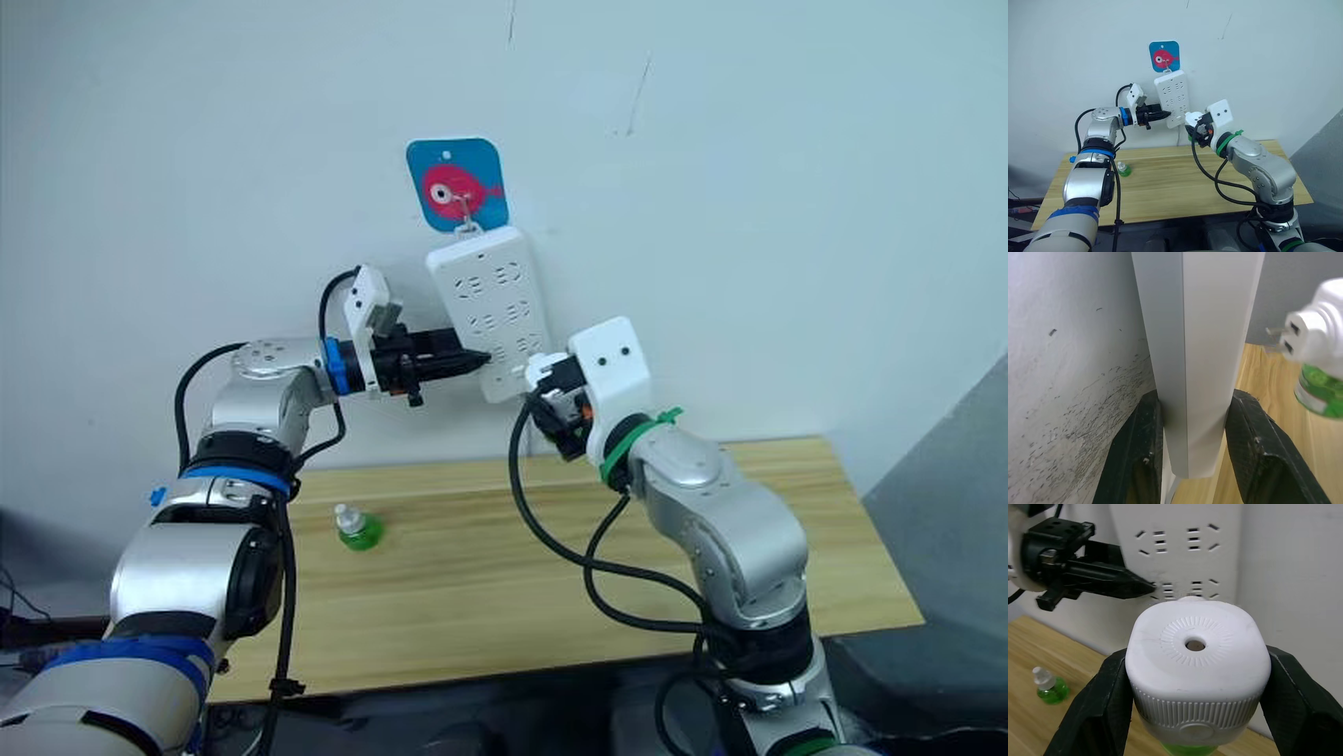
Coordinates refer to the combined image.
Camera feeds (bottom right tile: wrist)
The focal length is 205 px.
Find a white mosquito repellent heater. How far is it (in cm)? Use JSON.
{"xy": [1196, 655], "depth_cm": 7.8}
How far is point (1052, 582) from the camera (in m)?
0.17
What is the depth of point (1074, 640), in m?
0.50
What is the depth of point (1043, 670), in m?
0.35
